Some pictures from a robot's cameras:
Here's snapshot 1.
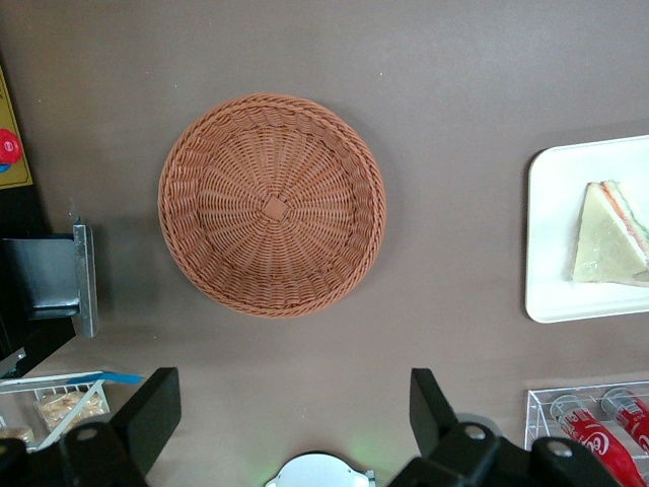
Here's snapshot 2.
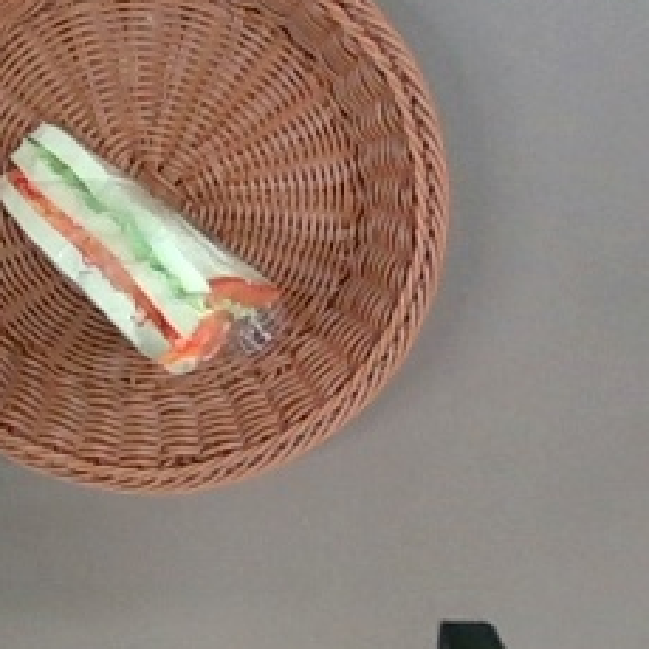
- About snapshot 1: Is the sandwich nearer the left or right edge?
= right
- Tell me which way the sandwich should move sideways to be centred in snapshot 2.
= right
